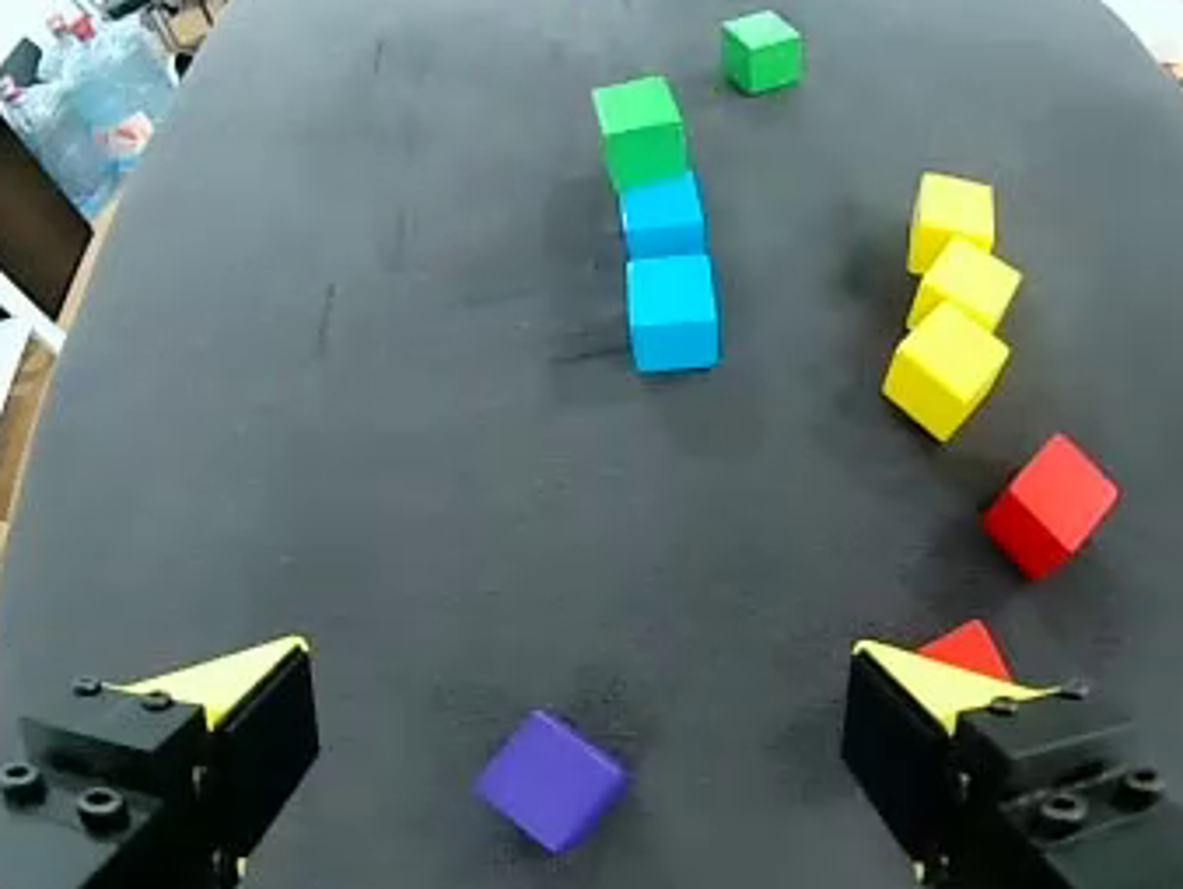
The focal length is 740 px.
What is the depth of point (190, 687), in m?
0.083
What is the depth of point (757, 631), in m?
0.219
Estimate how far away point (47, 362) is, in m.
1.460
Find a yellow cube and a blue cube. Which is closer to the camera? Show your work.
Yellow cube: at (943, 369), depth ~ 22.2 cm
Blue cube: at (670, 288), depth ~ 25.8 cm
Comparison: 22.2 < 25.8
Answer: yellow cube
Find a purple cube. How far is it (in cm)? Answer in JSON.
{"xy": [547, 778], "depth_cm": 18.0}
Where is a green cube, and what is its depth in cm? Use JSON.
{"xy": [638, 120], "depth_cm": 26.4}
